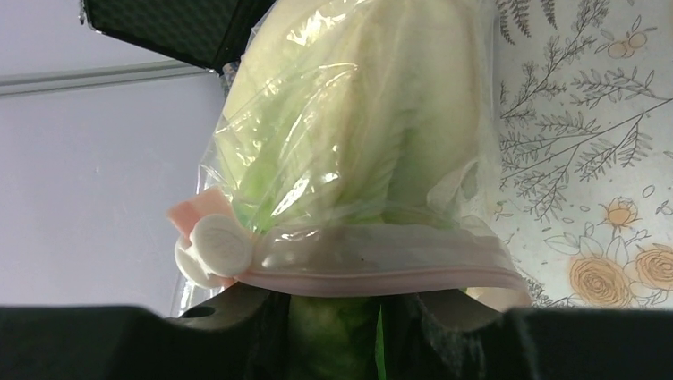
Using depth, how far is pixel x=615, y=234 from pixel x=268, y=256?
9.6 inches
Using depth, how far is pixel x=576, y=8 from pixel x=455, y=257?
8.4 inches
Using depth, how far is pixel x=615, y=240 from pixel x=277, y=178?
9.6 inches
